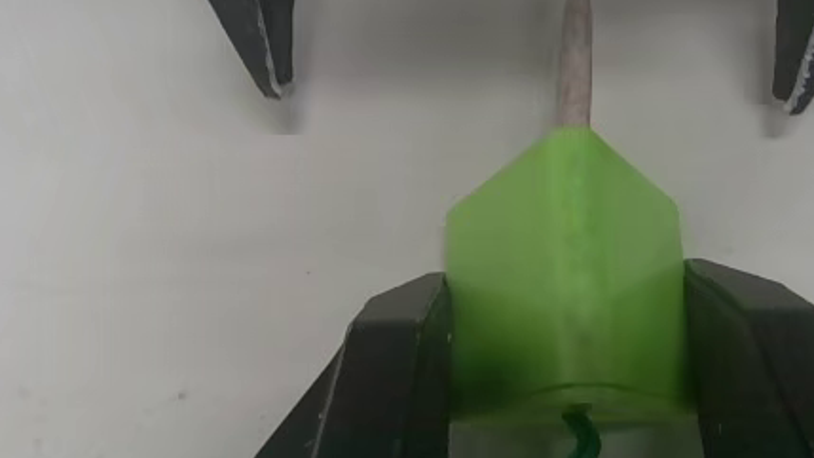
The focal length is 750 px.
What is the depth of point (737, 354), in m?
0.07
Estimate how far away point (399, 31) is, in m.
0.12
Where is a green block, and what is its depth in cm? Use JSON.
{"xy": [566, 244], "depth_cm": 8.4}
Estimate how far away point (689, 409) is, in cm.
8.5
